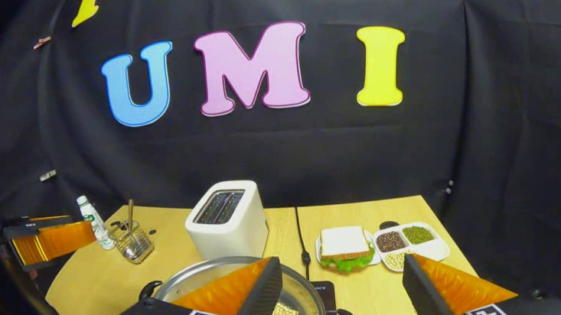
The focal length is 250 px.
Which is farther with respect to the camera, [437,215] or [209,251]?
[437,215]

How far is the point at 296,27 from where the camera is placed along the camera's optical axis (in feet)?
2.290

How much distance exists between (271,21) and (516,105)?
87.7cm

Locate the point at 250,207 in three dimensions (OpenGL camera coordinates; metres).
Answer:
(-0.070, -0.126, -0.541)

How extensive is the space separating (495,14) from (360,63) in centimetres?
56.9

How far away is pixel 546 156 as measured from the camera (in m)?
0.416

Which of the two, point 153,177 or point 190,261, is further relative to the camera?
point 153,177

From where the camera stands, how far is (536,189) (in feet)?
1.507

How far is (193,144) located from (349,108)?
569mm

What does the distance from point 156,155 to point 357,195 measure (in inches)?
30.95

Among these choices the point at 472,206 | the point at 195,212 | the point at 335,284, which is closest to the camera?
the point at 335,284

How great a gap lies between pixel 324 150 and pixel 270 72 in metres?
0.347

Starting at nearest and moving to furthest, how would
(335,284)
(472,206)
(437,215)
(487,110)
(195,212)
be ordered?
1. (335,284)
2. (195,212)
3. (487,110)
4. (472,206)
5. (437,215)

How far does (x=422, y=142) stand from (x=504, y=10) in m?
0.674

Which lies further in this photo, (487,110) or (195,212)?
(487,110)

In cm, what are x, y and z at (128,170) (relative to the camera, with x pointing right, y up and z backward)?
(-62.8, -6.3, -86.5)

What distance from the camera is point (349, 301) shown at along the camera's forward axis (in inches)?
14.74

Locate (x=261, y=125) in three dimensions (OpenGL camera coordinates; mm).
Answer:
(-66, 119, -819)

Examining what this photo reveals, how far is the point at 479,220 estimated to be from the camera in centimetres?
71.1

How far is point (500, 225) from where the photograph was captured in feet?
2.013

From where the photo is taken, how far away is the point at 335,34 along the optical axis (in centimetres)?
69.3

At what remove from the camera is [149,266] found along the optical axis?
21.74 inches

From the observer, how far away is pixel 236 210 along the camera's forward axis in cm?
51.1
